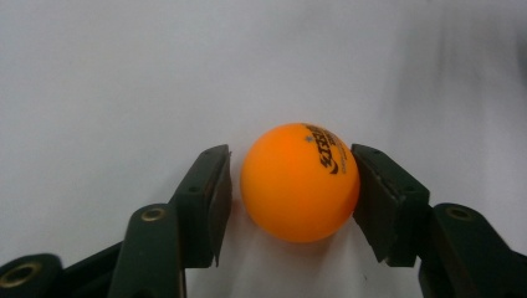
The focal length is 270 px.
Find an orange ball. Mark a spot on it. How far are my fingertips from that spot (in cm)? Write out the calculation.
Where the fingertips would meet: pixel (286, 166), depth ≈ 11.4 cm
Orange ball: pixel (298, 178), depth ≈ 6.6 cm
Ahead = object depth - fingertip depth = 6.6 - 11.4 = -4.8 cm
Right of the fingertips ≈ -0.1 cm
Down from the fingertips ≈ 0.0 cm
Total distance = √(ahead² + right² + down²) = √((-4.8)² + (-0.1)² + 0.0²) = 4.8 cm
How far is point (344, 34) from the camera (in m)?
0.174
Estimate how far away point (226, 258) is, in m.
0.098
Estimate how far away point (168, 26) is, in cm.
16.5
